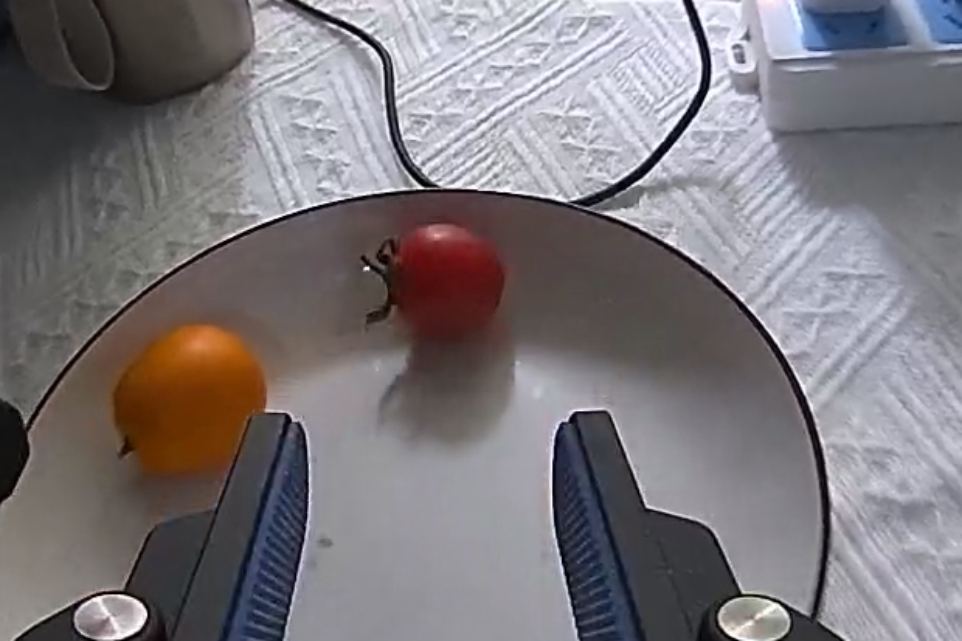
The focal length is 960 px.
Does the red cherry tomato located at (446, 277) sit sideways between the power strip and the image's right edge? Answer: No.
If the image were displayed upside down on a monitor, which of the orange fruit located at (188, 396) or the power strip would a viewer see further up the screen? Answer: The orange fruit.
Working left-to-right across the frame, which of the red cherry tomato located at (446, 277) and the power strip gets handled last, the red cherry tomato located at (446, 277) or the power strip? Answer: The power strip.
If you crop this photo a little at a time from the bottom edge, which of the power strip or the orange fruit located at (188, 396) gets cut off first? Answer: The orange fruit.
